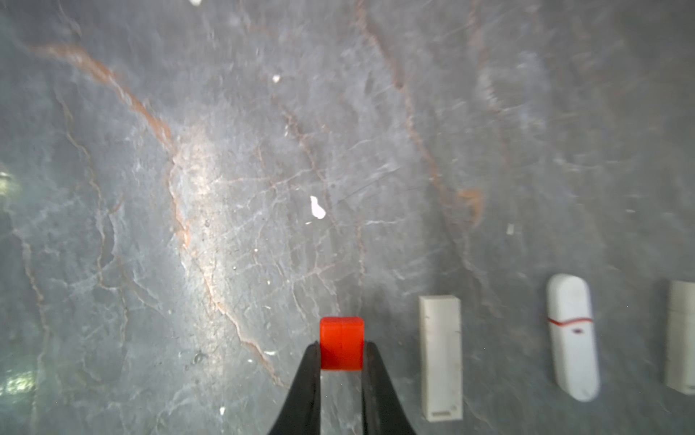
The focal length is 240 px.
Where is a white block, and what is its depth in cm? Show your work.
Position in the image: (440, 309)
Edges: (421, 359), (461, 358)
Span in the image = sqrt((461 - 421)^2 + (359 - 358)^2) = 40 px
Real span ≈ 2.0 cm
Depth = focal length * real span / span in the image = 240 * 2.0 / 40 = 12.0 cm
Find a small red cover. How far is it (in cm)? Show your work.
Position in the image: (341, 330)
Edges: (319, 343), (363, 344)
Span in the image = sqrt((363 - 319)^2 + (344 - 343)^2) = 44 px
Real span ≈ 1.6 cm
Depth = focal length * real span / span in the image = 240 * 1.6 / 44 = 8.7 cm
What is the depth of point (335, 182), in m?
0.125
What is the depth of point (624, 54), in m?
0.138
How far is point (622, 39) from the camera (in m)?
0.138
